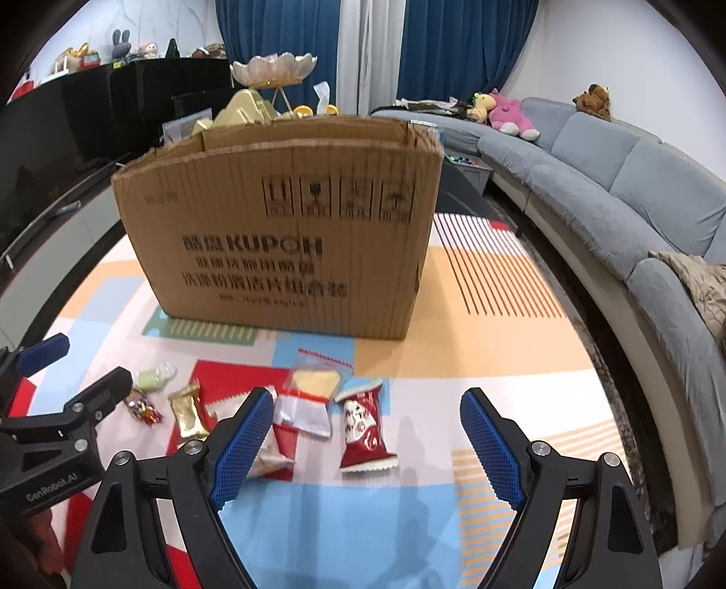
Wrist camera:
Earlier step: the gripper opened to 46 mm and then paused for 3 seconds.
1. how far away is the red snack packet located at (363, 430) from the camera in this shot
Give it in cm. Number only.
15.5
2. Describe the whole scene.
A robot gripper with blue pads reaches over a colourful patterned surface holding a large cardboard box and several small wrapped snacks. Behind it is a living room with a long grey sofa, plush toys and blue curtains.
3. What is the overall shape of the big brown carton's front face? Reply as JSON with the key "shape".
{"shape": "rectangular"}
4. What's the 3D distance the red-white packet located at (267, 457) to the red snack packet located at (363, 430), in cm? Number only.
5.8
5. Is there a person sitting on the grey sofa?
No, nobody is.
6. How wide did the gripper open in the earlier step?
46 mm
